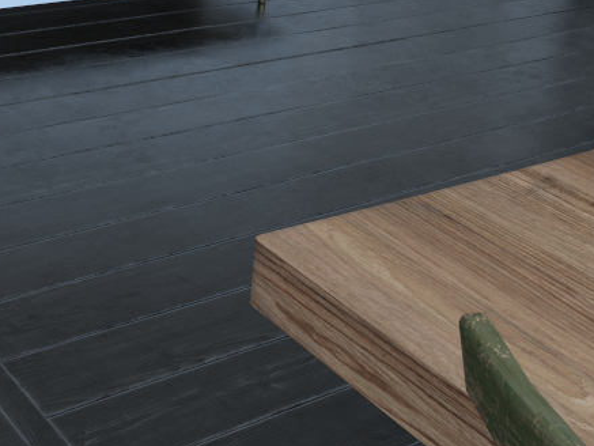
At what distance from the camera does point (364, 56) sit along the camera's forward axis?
3.69 meters

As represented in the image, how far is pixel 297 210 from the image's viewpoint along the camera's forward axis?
269 centimetres

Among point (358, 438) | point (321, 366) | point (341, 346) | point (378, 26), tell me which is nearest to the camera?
point (341, 346)

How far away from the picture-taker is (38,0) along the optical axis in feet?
11.4

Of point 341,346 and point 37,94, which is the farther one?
point 37,94

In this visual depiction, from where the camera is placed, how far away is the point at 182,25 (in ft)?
12.5

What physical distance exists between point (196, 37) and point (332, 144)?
33.8 inches

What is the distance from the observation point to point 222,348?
2.18 metres

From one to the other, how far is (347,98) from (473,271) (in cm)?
237

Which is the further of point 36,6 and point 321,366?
point 36,6

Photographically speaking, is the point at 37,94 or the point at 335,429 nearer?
the point at 335,429

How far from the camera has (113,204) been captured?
263 cm

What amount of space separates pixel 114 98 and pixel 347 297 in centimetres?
234

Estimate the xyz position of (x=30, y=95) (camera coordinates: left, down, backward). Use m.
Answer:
(0.70, -0.33, -3.14)

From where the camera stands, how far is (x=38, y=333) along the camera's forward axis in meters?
2.17

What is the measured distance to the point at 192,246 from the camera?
2500mm

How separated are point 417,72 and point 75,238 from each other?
4.79ft

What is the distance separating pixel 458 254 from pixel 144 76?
7.97ft

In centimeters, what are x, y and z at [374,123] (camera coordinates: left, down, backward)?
(-21, -26, -320)

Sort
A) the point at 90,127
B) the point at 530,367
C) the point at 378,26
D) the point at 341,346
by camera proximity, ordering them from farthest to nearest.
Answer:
the point at 378,26 → the point at 90,127 → the point at 341,346 → the point at 530,367

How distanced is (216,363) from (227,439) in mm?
205

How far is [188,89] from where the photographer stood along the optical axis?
3.30m

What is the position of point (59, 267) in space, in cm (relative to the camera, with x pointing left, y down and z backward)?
(46, 8, -238)
